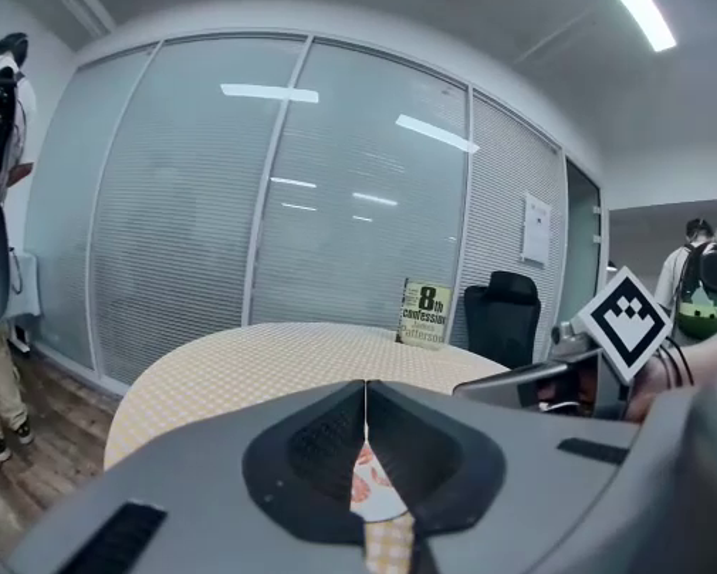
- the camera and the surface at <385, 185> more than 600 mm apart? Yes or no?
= Yes
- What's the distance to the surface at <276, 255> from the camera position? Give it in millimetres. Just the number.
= 968
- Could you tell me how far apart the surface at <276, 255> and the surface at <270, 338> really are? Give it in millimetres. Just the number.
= 467
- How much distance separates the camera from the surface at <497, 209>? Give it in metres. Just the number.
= 1.175
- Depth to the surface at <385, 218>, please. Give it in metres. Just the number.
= 1.044
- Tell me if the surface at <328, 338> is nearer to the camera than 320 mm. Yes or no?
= No
